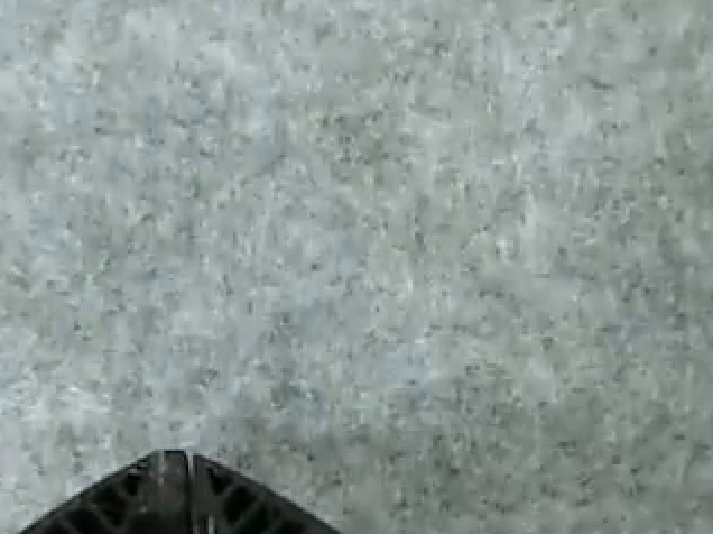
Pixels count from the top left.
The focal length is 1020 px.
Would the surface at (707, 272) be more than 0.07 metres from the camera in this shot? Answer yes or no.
yes

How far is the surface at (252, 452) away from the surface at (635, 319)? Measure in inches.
2.3 inches

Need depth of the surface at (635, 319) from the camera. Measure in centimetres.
15.2 centimetres

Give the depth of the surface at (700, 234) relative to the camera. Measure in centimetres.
15.3 centimetres

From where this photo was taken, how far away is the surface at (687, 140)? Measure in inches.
6.1 inches

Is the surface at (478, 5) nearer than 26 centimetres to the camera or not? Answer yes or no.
yes

